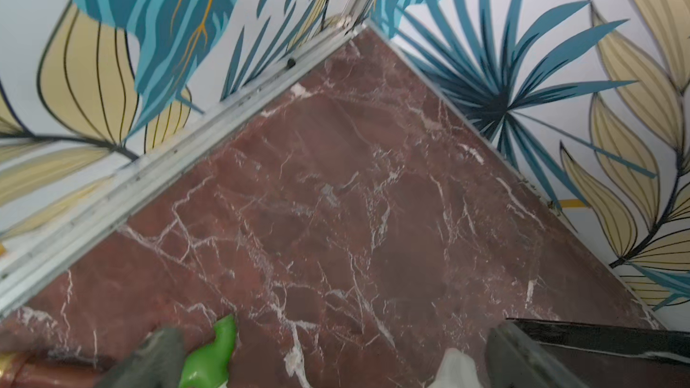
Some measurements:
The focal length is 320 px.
[request] left or right to line up w/ the small green fitting?
Options: left | right
[reply] left
[request] How far must I push the gripper forward so the fingertips line up with the small green fitting?
Options: 105.5 cm | 11.1 cm | 23.5 cm | 49.7 cm
[reply] 11.1 cm
[request] Does pointing the jaws straight at the small green fitting require an upward or a downward shift in the gripper camera image?
Options: up | down
[reply] down
